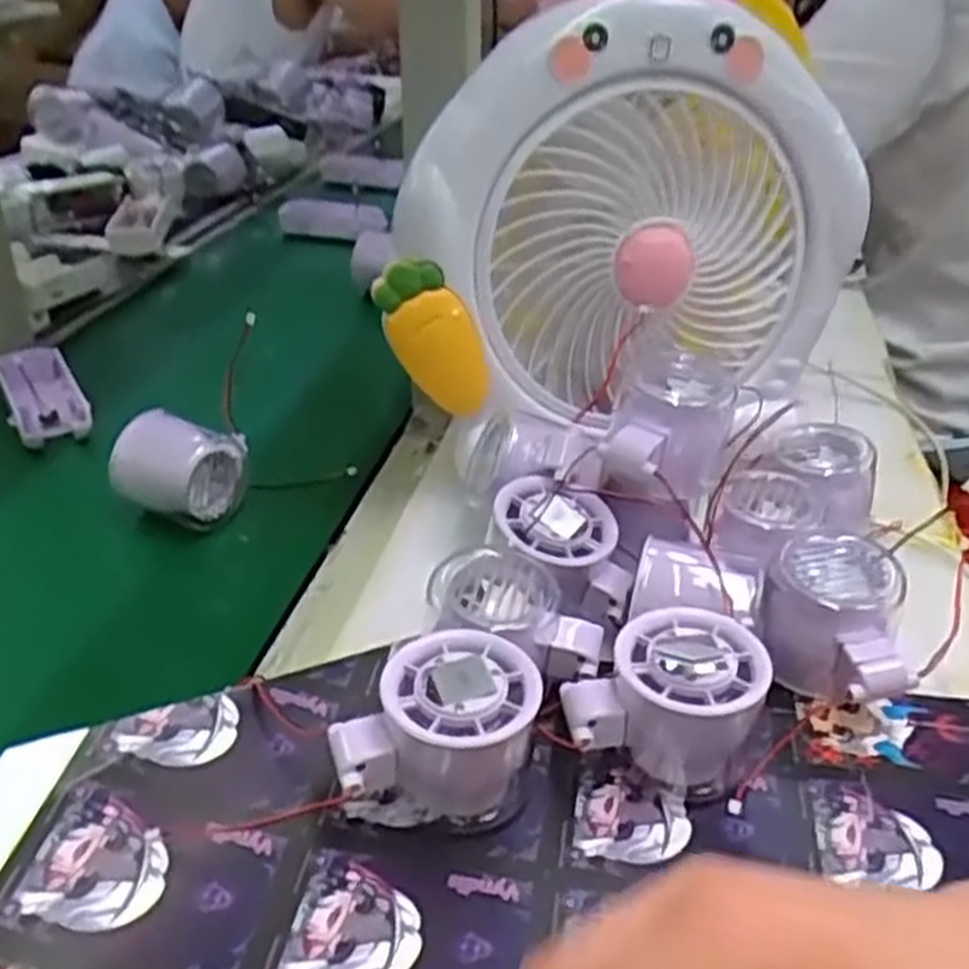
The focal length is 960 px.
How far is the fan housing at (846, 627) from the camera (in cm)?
43.2
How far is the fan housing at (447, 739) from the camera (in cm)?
37.0
